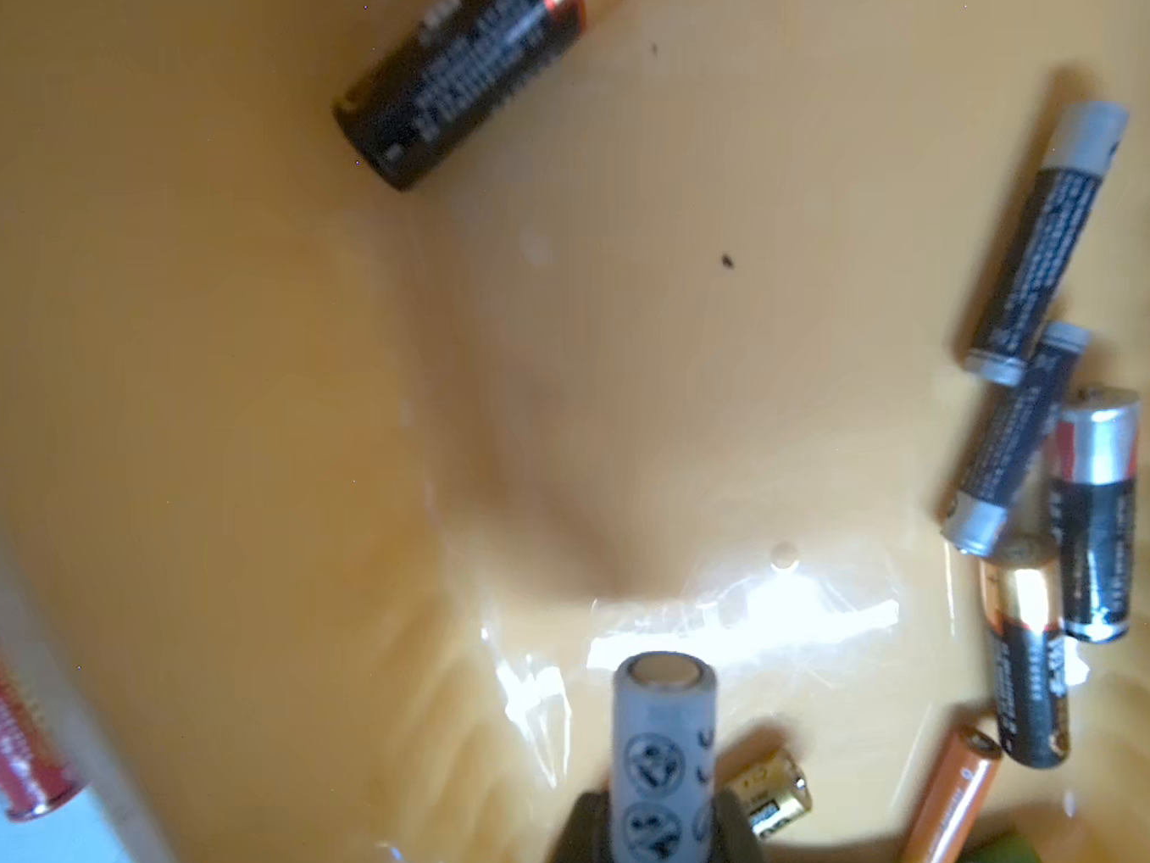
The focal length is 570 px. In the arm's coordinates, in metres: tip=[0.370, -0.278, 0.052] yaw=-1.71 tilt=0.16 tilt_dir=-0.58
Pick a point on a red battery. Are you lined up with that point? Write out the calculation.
Red battery: at (33, 782)
Going straight down, the gripper lands at: (662, 814)
Offset right in the picture ≈ -0.132 m
Offset up in the picture ≈ -0.014 m (as if seen from straight overhead; perspective puts the point's pixel above the landing spot)
Picture right, in the arm's axes = (cos(yaw), sin(yaw)) = (cos(-1.71), sin(-1.71)) = (-0.139, -0.990)
Picture up, in the arm's axes = (-sin(yaw), cos(yaw)) = (0.990, -0.139)
Move = offset right · picture right + offset up · picture up = -0.132 · (-0.139, -0.990) + (-0.014) · (0.990, -0.139) = (0.004, 0.133) m
Target = tip + move = (0.370, -0.278) + (0.004, 0.133) = (0.374, -0.145) m
Length of the move = √(0.004² + 0.133²) = 0.133 m
Lined up (within 0.02 m)? 0.133 ≥ 0.02, so no
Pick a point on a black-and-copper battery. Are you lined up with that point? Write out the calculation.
Black-and-copper battery: at (1095, 439)
Going straight down, the gripper lands at: (662, 814)
Offset right in the picture ≈ 0.080 m
Offset up in the picture ≈ 0.053 m
Picture right, in the arm's axes = (cos(yaw), sin(yaw)) = (cos(-1.71), sin(-1.71)) = (-0.139, -0.990)
Picture up, in the arm's axes = (-sin(yaw), cos(yaw)) = (0.990, -0.139)
Move = offset right · picture right + offset up · picture up = 0.080 · (-0.139, -0.990) + 0.053 · (0.990, -0.139) = (0.041, -0.087) m
Target = tip + move = (0.370, -0.278) + (0.041, -0.087) = (0.411, -0.365) m
Length of the move = √(0.041² + (-0.087)²) = 0.096 m
Lined up (within 0.02 m)? 0.096 ≥ 0.02, so no
